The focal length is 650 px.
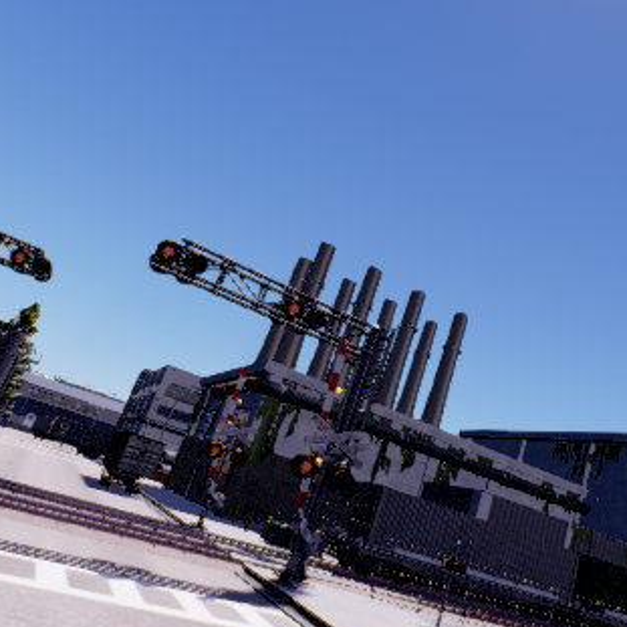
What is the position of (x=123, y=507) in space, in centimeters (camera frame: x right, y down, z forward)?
(-881, 966, 3328)

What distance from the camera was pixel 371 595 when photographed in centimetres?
2229

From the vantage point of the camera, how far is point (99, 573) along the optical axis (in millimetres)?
14937

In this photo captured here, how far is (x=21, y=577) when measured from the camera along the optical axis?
1260 centimetres

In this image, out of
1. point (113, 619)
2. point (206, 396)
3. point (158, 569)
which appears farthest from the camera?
point (206, 396)

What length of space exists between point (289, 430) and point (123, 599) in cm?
3330

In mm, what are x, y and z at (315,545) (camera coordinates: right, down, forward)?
(200, 7118, 19475)

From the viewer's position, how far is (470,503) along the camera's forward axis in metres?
41.7

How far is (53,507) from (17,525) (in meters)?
3.84

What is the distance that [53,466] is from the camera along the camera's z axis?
49285 mm

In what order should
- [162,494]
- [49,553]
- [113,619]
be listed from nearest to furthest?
1. [113,619]
2. [49,553]
3. [162,494]

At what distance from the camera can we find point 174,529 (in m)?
25.6

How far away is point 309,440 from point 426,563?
12631 mm

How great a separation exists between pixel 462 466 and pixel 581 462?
46.8ft

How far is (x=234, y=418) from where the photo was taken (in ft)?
171

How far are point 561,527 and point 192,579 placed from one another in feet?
112

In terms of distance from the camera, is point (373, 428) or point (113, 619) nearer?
point (113, 619)

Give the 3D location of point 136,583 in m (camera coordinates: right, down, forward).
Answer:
(-3.72, 6.04, 14.90)

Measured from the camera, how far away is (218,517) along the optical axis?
42781 mm

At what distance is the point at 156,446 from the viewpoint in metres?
42.7

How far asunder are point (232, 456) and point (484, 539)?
1276 cm

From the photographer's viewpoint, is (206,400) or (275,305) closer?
(275,305)

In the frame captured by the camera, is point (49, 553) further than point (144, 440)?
No
